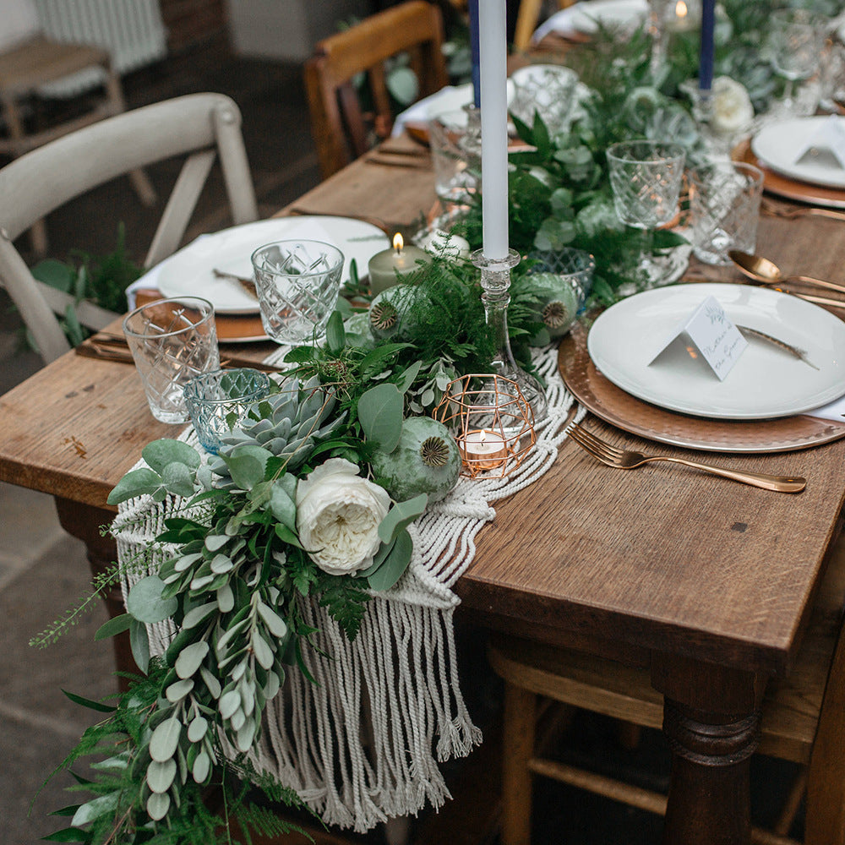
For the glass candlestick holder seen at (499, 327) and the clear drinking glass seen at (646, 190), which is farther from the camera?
The clear drinking glass.
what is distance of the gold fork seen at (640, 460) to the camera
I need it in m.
About 1.2 meters.
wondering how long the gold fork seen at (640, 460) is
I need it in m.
About 0.2 meters.
